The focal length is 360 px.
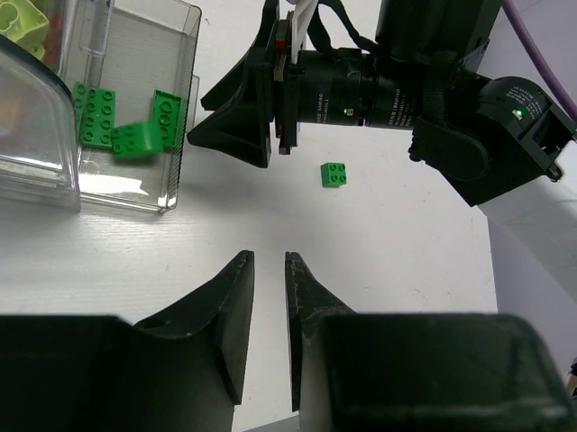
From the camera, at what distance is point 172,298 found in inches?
16.00

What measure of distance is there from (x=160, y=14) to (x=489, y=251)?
0.723m

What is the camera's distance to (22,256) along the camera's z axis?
0.342 m

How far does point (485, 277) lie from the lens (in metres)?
0.704

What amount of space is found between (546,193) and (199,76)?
1.305 feet

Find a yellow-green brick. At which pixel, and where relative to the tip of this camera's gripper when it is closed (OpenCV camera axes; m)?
(22, 18), offset (-0.174, -0.156, 0.094)

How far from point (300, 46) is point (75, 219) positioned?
0.935 ft

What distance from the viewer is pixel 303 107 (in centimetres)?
27.8

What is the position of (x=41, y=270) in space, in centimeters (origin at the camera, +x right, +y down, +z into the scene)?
(-23.8, 5.1, 34.8)

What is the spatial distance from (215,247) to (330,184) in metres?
0.197

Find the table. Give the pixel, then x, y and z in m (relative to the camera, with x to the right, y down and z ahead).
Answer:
[261, 216], at (-0.026, -0.004, 0.475)

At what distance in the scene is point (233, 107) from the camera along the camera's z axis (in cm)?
27.8

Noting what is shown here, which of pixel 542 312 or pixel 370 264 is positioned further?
pixel 542 312

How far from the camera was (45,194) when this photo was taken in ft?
1.044

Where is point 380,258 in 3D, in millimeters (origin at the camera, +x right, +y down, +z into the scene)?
(158, 63, 570)

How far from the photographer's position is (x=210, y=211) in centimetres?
44.1

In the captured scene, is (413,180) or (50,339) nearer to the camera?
(50,339)

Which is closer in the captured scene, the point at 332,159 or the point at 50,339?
the point at 50,339

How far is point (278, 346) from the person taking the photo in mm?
463
